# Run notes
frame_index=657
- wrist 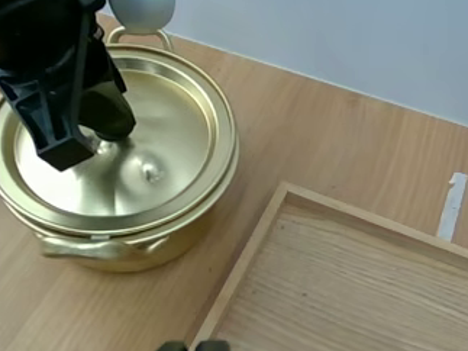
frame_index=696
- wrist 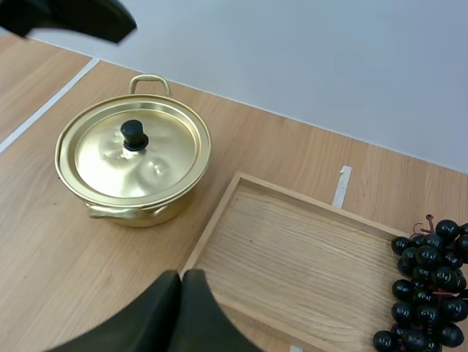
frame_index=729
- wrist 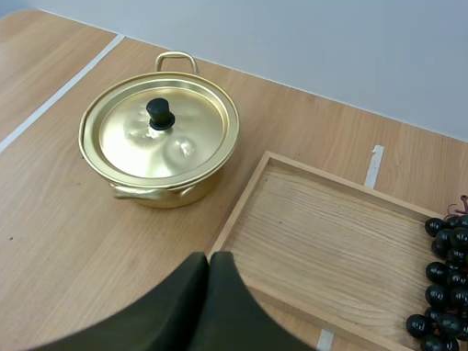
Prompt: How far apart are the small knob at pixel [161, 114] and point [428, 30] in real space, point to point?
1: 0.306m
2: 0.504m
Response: 1

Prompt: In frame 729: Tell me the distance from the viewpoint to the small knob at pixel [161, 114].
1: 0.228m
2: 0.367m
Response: 2

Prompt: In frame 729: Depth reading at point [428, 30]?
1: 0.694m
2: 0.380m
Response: 2

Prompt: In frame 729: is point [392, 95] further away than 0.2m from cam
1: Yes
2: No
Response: 1

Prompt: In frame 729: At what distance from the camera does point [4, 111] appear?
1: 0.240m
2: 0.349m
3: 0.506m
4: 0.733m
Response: 3

